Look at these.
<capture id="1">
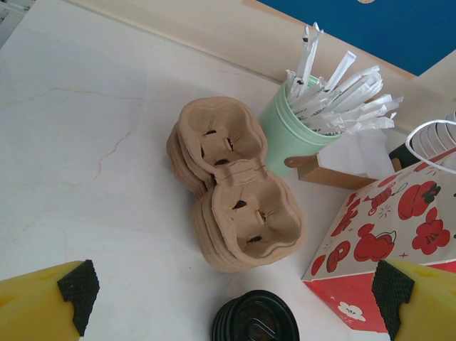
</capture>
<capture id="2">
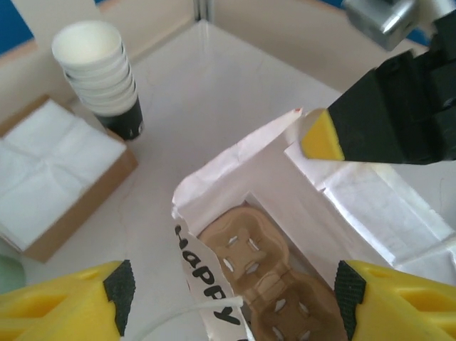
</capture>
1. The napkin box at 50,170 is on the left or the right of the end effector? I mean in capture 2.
Left
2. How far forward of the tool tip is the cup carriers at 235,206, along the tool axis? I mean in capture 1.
9.2in
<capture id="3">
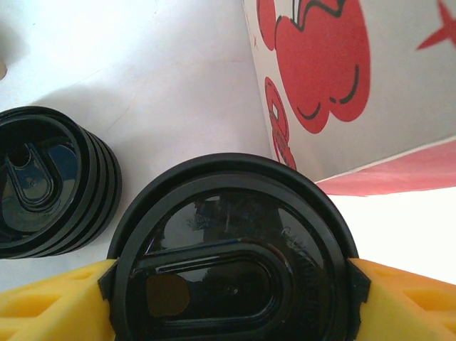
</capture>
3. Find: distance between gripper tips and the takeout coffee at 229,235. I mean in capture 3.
0.7in
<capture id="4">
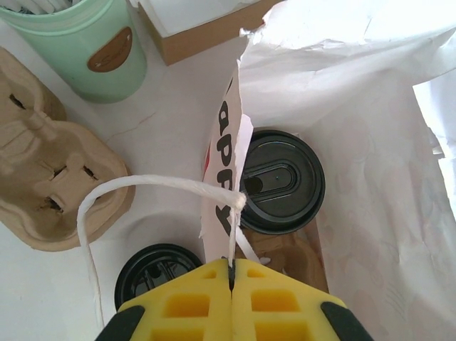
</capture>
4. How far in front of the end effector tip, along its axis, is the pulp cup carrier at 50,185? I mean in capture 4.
7.0in
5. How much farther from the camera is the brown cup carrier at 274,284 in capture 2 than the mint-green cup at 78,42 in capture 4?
4.1in
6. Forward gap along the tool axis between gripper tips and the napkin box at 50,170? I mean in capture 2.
12.5in
